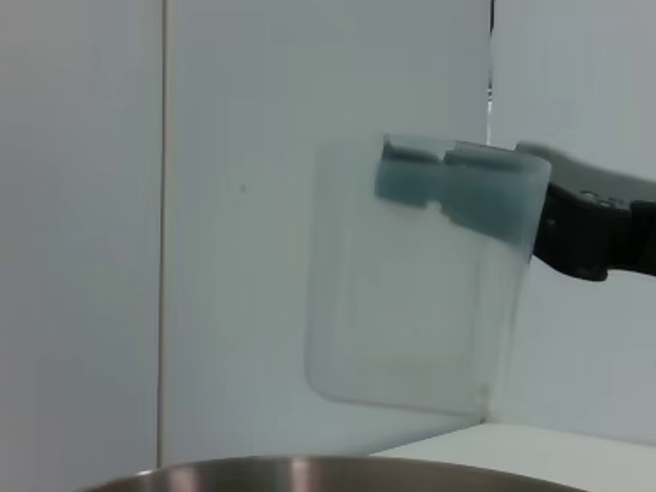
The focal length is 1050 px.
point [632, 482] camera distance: 0.750 m.
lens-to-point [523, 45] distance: 0.936 m.
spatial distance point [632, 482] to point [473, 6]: 0.423 m.
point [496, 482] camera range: 0.420 m.
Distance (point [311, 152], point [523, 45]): 0.270 m.
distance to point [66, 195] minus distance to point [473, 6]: -0.344 m.
